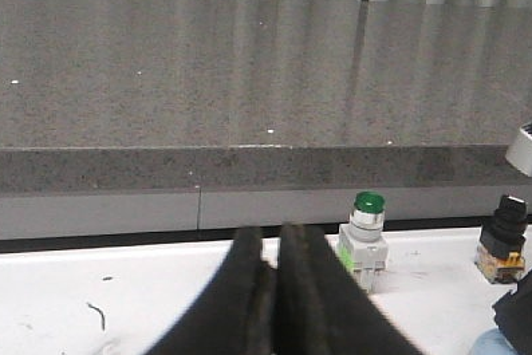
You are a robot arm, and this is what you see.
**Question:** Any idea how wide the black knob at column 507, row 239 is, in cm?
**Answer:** 4

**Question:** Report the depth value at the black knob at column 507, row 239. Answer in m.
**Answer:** 0.56

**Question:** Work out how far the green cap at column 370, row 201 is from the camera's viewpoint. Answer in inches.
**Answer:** 21

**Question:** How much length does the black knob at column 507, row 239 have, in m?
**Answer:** 0.08

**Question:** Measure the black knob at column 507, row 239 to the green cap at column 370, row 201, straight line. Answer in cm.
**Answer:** 13

